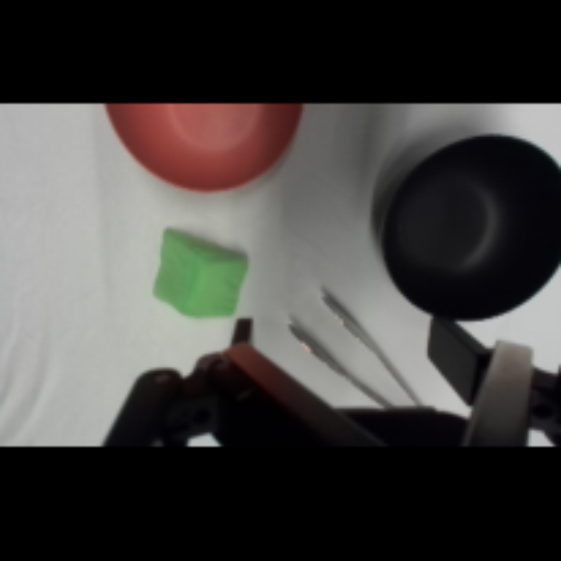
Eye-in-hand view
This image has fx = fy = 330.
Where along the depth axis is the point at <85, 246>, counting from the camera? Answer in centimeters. 37.6 centimeters, roughly.
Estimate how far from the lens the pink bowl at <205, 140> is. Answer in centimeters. Close to 33.7 centimeters.
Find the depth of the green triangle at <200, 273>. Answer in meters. It's 0.335 meters away.
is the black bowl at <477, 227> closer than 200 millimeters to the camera no
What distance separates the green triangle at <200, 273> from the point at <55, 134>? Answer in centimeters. Just about 21.4 centimeters.
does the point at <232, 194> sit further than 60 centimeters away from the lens no
